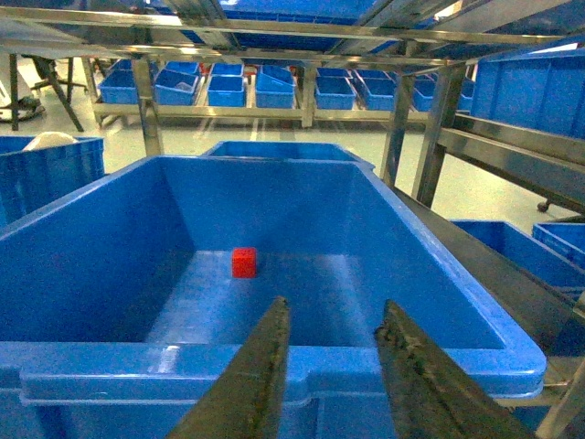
**Question:** the large blue crate at (126, 313) less than 20 centimetres from the end effector fingertips
Yes or no?
**Answer:** No

